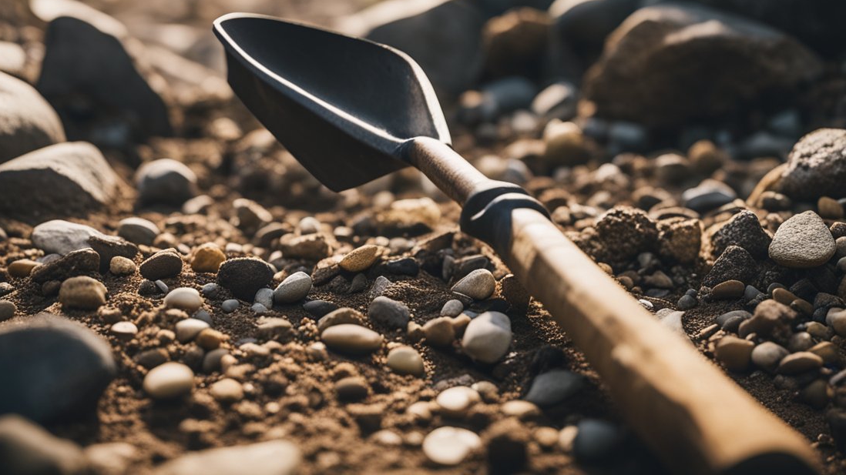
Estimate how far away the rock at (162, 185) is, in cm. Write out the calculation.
Edges: (134, 181), (197, 181)
True size ≈ 3.9 cm
Size in pixels = 197 - 134 = 63 px
Focal length ≈ 1510 px
Distance = focal length × true size / size in pixels = 1510 × 3.9 / 63 = 93.5 cm
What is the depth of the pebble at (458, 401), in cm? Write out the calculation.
Edges: (436, 403), (480, 396)
True size ≈ 2.0 cm
Size in pixels = √((480 - 436)² + (403 - 396)²) = 45 px
Distance = focal length × true size / size in pixels = 1510 × 2.0 / 45 = 67.1 cm
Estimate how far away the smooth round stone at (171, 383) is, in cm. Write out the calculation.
Edges: (142, 381), (194, 381)
True size ≈ 2.3 cm
Size in pixels = 194 - 142 = 52 px
Distance = focal length × true size / size in pixels = 1510 × 2.3 / 52 = 66.8 cm
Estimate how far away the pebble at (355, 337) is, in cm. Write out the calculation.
Edges: (320, 334), (382, 343)
True size ≈ 3.0 cm
Size in pixels = √((382 - 320)² + (343 - 334)²) = 63 px
Distance = focal length × true size / size in pixels = 1510 × 3.0 / 63 = 71.9 cm
